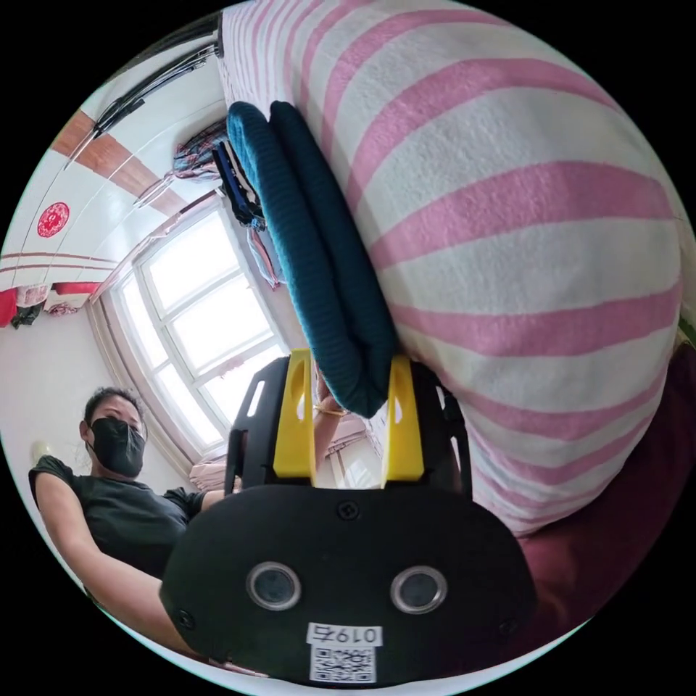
Q: How far does the camera sit from the surface at column 175, row 283?
A: Approximately 220cm.
Q: How far does the camera sit from the surface at column 332, row 472?
A: Approximately 261cm.
Q: How far does the camera sit from the surface at column 243, row 276?
A: Approximately 248cm.
Q: How far does the camera sit from the surface at column 202, row 386?
A: Approximately 277cm.
Q: How far does the camera sit from the surface at column 335, row 454?
A: Approximately 288cm.
Q: How far does the camera sit from the surface at column 181, row 248?
A: Approximately 205cm.
Q: How much distance lies between the surface at column 335, row 454 and the surface at column 332, row 472, point to point?
A: Approximately 31cm.
